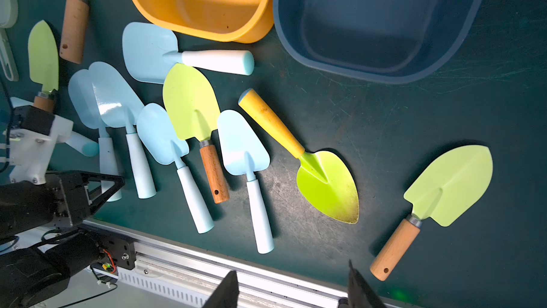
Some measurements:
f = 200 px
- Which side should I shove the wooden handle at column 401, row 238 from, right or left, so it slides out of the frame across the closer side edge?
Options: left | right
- left
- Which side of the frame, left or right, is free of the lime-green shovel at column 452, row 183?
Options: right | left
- left
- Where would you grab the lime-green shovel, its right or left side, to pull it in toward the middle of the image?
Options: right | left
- left
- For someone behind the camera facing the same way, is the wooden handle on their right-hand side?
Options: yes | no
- yes
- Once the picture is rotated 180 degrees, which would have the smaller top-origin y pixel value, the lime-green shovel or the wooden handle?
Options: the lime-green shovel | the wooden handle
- the wooden handle
